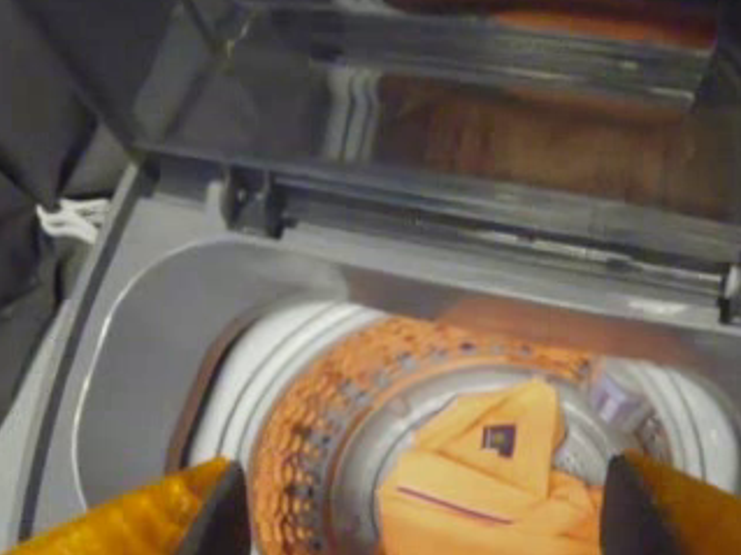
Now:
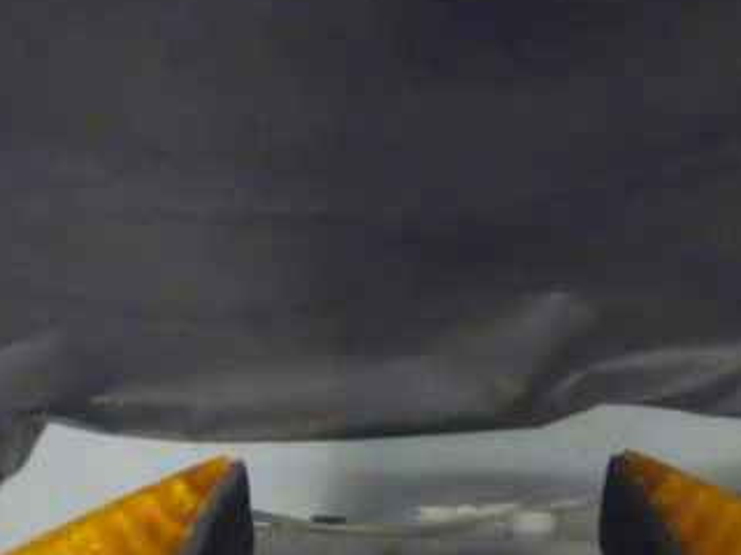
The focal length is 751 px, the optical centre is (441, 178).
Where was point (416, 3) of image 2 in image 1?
out of view
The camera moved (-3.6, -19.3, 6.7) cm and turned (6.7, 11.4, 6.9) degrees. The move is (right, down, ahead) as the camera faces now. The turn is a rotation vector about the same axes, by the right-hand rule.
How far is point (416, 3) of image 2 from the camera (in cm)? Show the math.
Match in image 1: out of view, so can't triangulate
Depth by eye ~ 32.5 cm
